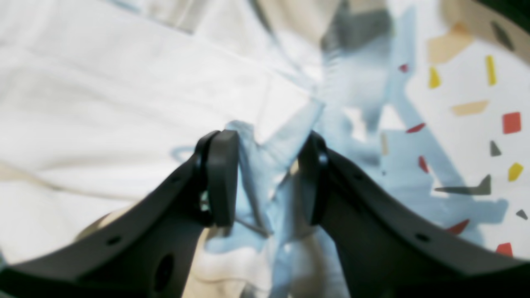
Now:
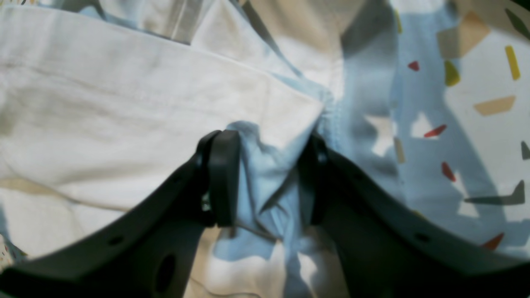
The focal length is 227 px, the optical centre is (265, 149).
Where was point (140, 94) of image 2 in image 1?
[132, 91]
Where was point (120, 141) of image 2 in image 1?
[109, 137]
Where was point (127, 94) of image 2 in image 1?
[118, 90]
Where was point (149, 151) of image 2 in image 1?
[140, 147]
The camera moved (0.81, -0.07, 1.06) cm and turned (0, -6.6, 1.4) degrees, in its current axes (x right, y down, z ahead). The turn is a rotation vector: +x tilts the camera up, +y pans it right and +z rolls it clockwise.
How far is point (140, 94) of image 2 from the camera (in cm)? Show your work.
Match in image 1: (132, 91)
Lens distortion: small
Without the rotation = (132, 91) rotated by (0, 6.6, -1.4) degrees = (164, 97)
Shift in x = 164 - 140 = 24 px
Pixels from centre = 164 - 265 = -101 px
Depth = (focal length · move right - pixels from centre · move ahead) / shift = (227 · 0.81 - (-101) · 1.06) / 24 = (183.87 - (-107.06)) / 24 = 290.93 / 24 = 12.1 cm
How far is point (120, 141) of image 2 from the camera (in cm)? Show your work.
Match in image 1: (109, 137)
Lens distortion: small
Without the rotation = (109, 137) rotated by (0, 6.6, -1.4) degrees = (145, 141)
Shift in x = 145 - 120 = 25 px
Pixels from centre = 145 - 265 = -120 px
Depth = (focal length · move right - pixels from centre · move ahead) / shift = (227 · 0.81 - (-120) · 1.06) / 25 = (183.87 - (-127.2)) / 25 = 311.07 / 25 = 12.4 cm
